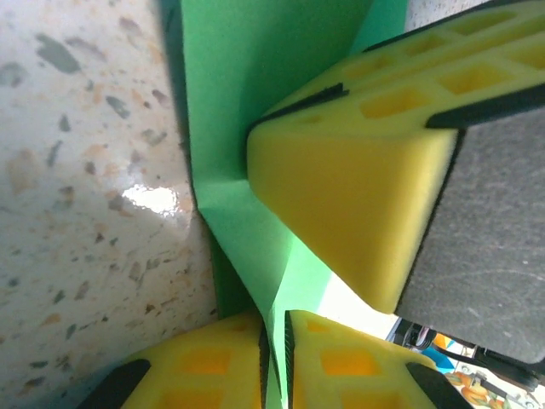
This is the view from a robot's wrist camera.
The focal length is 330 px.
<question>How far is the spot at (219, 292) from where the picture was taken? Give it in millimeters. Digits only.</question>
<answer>80</answer>
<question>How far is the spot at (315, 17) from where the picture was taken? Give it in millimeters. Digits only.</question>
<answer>74</answer>
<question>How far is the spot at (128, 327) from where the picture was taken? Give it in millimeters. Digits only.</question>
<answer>62</answer>
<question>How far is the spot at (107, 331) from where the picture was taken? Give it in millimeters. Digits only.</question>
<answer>59</answer>
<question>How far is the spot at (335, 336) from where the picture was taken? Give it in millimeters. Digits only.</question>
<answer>72</answer>
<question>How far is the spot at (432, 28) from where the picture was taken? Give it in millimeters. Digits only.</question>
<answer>74</answer>
